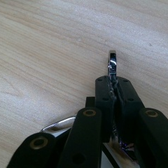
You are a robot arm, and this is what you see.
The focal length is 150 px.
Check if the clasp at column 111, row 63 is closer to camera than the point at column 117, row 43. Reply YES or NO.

YES.

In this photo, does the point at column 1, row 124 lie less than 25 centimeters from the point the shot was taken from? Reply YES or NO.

YES.

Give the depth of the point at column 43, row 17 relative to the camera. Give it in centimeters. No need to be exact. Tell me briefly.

Roughly 12 centimeters.

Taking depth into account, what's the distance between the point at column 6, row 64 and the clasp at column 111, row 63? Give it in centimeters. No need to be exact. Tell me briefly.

About 8 centimeters apart.

